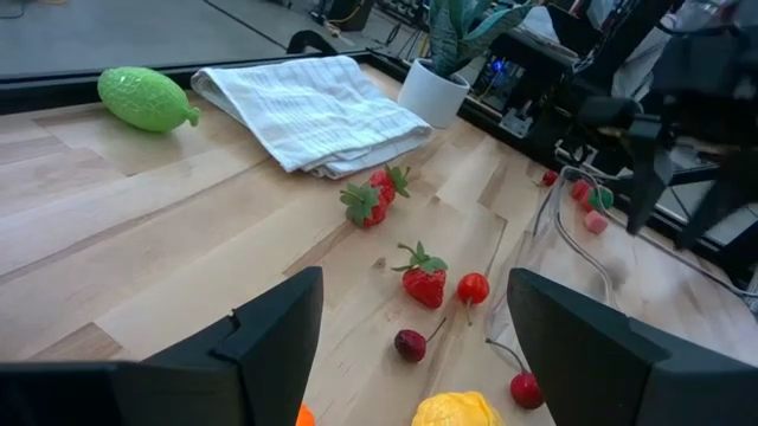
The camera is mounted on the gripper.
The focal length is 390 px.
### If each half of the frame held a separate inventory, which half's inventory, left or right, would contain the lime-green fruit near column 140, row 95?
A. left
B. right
A. left

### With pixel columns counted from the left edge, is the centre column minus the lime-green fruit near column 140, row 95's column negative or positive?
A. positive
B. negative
A. positive

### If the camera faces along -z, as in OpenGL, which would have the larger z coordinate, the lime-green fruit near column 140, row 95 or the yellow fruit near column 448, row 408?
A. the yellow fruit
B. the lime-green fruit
A. the yellow fruit

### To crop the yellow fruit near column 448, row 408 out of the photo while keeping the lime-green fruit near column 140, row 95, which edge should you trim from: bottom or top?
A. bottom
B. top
A. bottom

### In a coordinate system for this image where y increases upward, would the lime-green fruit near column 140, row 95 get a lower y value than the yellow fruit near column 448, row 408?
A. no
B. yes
A. no

